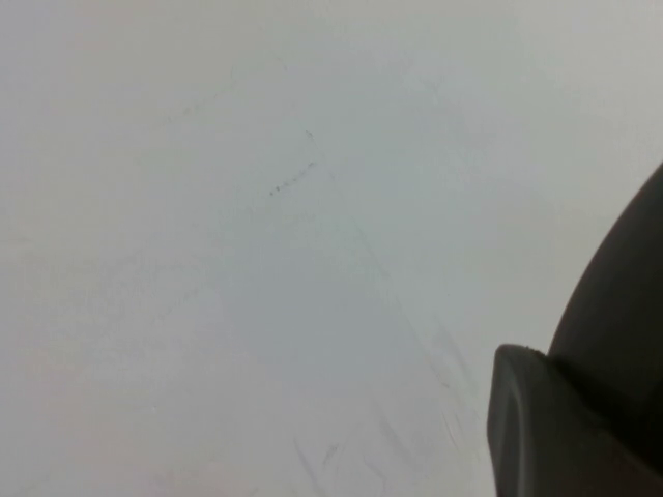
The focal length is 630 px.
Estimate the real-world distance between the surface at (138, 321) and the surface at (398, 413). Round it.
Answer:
7 in.
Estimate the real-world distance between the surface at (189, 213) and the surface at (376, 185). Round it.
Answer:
4 in.
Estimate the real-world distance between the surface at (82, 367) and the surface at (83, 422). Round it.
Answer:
1 in.
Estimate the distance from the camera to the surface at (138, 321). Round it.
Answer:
12 in.
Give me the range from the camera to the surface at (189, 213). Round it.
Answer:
12 in.
